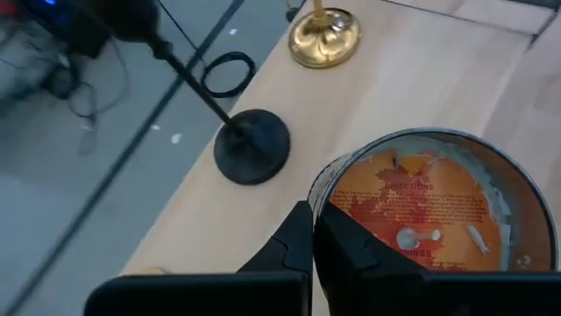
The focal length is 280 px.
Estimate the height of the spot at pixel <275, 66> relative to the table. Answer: approximately 0.0 centimeters
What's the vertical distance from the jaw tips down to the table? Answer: approximately 10.8 centimeters
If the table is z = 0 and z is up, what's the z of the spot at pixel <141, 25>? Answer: approximately 14.3 centimeters
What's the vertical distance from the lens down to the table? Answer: approximately 21.7 centimeters
